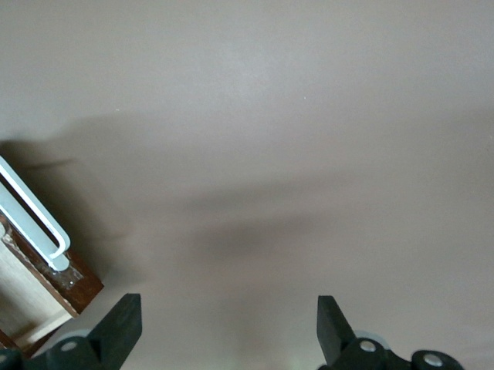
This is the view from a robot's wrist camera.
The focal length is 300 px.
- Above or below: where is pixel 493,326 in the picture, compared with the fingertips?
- Below.
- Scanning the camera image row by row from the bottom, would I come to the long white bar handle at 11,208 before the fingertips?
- No.
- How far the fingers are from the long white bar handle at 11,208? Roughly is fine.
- Approximately 0.42 meters.
